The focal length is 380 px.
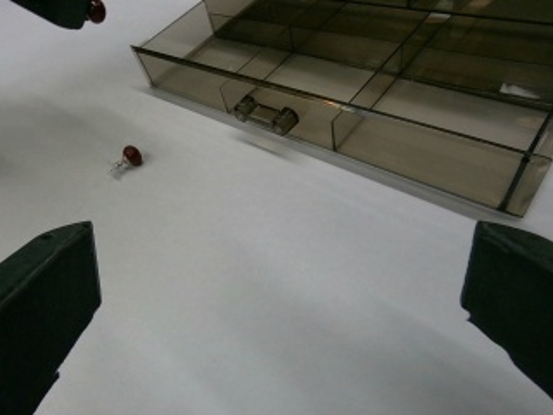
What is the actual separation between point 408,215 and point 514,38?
0.108 metres

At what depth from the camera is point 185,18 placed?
0.248 m

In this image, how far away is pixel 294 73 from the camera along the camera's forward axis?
230mm

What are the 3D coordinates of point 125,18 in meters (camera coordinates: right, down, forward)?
(-0.147, -0.184, 0.352)

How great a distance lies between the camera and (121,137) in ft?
0.725

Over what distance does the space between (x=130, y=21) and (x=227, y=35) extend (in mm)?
132

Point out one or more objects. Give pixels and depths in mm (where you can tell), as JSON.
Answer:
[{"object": "drawer", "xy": [398, 85], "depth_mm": 205}, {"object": "clear handle", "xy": [265, 113]}, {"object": "held stud", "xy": [94, 9]}]

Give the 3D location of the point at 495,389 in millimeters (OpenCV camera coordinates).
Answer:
(61, 51, 110)

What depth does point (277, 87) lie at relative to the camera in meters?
0.173

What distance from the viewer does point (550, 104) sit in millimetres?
176

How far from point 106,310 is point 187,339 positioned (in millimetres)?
39

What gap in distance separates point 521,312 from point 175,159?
0.170 meters

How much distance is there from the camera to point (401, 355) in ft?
0.392

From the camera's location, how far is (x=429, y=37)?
7.87 inches

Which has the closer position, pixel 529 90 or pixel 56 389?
pixel 56 389

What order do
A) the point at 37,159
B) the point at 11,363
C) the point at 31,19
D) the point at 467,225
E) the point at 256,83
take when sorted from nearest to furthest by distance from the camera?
1. the point at 11,363
2. the point at 467,225
3. the point at 256,83
4. the point at 37,159
5. the point at 31,19

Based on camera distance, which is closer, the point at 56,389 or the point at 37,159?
the point at 56,389

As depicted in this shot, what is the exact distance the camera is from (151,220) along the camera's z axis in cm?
17.3
